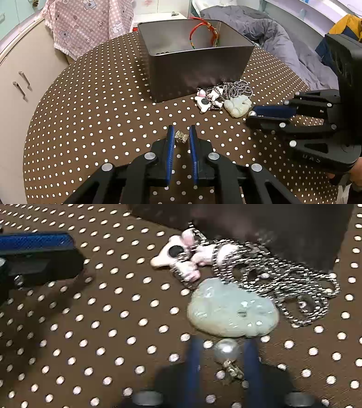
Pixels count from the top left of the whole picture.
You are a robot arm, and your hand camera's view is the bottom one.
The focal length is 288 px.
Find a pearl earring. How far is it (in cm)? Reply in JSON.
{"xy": [227, 352], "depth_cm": 12.1}
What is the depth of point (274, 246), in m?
0.15
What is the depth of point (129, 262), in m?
0.17
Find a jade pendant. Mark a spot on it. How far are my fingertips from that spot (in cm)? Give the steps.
Where the fingertips would meet: at (223, 352), depth ≈ 12.9 cm
Jade pendant: at (231, 315), depth ≈ 13.3 cm
Forward = object depth − fingertip depth = 13.3 − 12.9 = 0.4 cm
Right of the fingertips ≈ 0.4 cm
Down from the fingertips ≈ -1.7 cm
Straight-line distance = √(forward² + right² + down²) = √(0.4² + 0.4² + (-1.7)²) = 1.8 cm
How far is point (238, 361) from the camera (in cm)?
12.5
